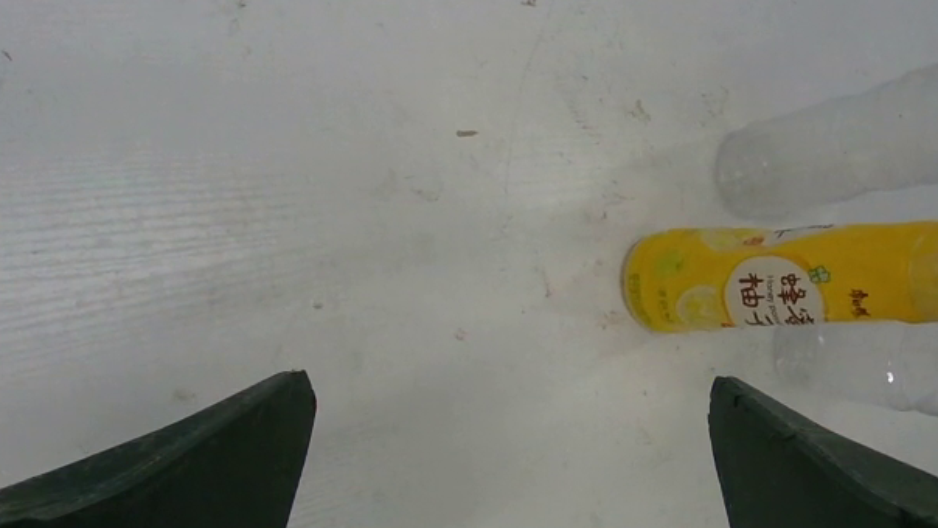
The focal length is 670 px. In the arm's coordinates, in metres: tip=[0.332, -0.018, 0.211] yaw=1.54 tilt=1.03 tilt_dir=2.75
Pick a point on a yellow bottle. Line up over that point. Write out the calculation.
Yellow bottle: at (712, 278)
Spot straight below the gripper: (310, 361)
Offset right in the image ~ 0.192 m
Offset up in the image ~ 0.045 m
Image right, in the arm's axes = (cos(yaw), sin(yaw)) = (cos(1.54), sin(1.54)) = (0.031, 1.000)
Image up, in the arm's axes = (-sin(yaw), cos(yaw)) = (-1.000, 0.031)
Move = offset right * image right + offset up * image up = 0.192 * (0.031, 1.000) + 0.045 * (-1.000, 0.031) = (-0.039, 0.193) m
New position = tip + move = (0.332, -0.018) + (-0.039, 0.193) = (0.293, 0.175) m
Length of the move = sqrt((-0.039)**2 + 0.193**2) = 0.197 m
Lined up before moving (within 0.02 m)? 0.197 >= 0.02, so no
